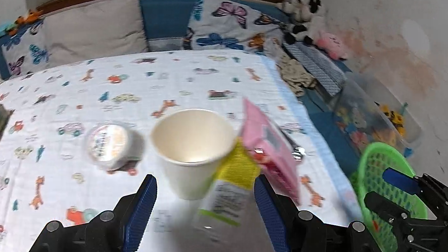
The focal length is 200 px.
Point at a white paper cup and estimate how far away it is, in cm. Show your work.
Pixel: (193, 148)
Edges: (168, 180), (210, 110)
Size in pixels = √((210 - 168)² + (180 - 110)²) = 82 px
Real size ≈ 8.1 cm
Distance from the camera = focal length · real size / size in pixels = 200 · 8.1 / 82 = 19.8 cm
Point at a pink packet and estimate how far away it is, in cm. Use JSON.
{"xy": [269, 152], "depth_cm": 17.7}
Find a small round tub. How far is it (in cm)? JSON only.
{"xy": [110, 142], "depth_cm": 22.7}
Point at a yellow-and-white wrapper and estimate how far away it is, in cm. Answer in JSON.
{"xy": [232, 187], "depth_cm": 17.0}
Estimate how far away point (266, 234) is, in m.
0.188
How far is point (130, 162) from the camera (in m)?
0.239
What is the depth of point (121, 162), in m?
0.224
